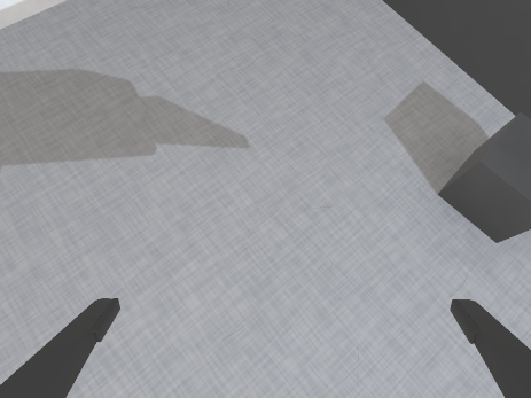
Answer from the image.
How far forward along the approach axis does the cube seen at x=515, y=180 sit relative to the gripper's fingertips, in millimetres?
The cube seen at x=515, y=180: 89 millimetres.
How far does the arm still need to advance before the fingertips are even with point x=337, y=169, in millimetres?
133 millimetres in the pointing direction.
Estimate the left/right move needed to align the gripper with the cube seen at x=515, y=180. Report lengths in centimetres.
12.2 centimetres to the right, approximately.
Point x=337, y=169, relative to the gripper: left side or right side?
Easy: right.
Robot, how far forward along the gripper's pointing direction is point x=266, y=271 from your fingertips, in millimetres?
Estimated 81 millimetres.
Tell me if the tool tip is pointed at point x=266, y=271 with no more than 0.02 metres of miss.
nope
